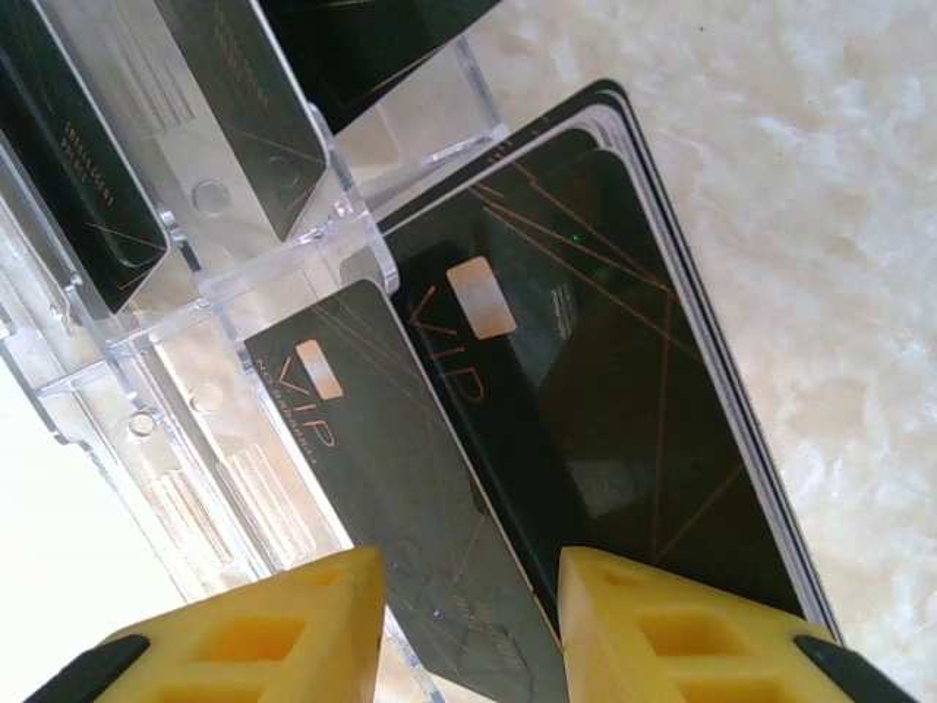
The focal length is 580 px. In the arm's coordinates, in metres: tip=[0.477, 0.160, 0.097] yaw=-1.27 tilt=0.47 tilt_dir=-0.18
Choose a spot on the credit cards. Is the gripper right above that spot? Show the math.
Credit cards: pixel (441, 485)
Spot straight below the gripper: (467, 567)
Offset right in the image ≈ -0.005 m
Offset up in the image ≈ 0.015 m
Image right, in the arm's axes = (cos(yaw), sin(yaw)) = (cos(-1.27), sin(-1.27)) = (0.296, -0.955)
Image up, in the arm's axes = (-sin(yaw), cos(yaw)) = (0.955, 0.296)
Move = offset right * image right + offset up * image up = -0.005 * (0.296, -0.955) + 0.015 * (0.955, 0.296) = (0.013, 0.009) m
New position = tip + move = (0.477, 0.160) + (0.013, 0.009) = (0.490, 0.169) m
Length of the move = sqrt(0.013^2 + 0.009^2) = 0.016 m
Lined up (within 0.02 m)? 0.016 < 0.02, so yes
